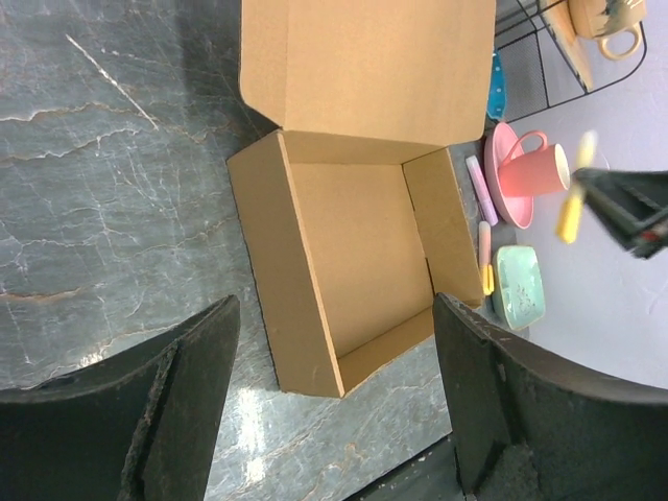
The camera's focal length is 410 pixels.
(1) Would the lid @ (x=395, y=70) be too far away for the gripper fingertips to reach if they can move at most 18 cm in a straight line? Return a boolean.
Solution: true
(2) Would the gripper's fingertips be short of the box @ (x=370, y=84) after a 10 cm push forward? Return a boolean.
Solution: true
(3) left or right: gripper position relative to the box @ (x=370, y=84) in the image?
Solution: left
